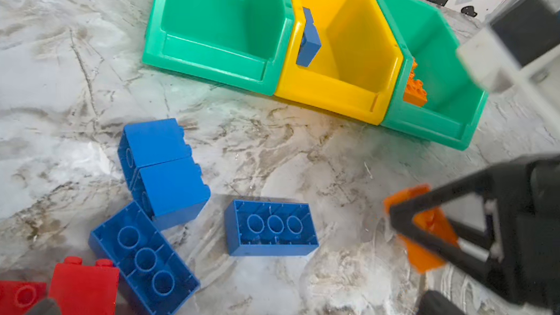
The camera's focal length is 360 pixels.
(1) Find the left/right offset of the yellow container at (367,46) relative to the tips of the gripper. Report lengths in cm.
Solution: 14.3 centimetres right
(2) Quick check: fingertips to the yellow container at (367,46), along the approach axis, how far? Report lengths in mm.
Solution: 321 millimetres
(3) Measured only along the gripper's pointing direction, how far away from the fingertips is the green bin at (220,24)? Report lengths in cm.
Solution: 33.3 centimetres
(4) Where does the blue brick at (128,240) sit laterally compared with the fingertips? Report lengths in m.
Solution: 0.065 metres left
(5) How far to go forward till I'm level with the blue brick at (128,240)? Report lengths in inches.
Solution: 3.7 inches
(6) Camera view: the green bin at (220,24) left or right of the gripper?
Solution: left
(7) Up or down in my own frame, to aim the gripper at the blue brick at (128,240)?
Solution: down
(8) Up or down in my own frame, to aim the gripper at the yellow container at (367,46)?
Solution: down
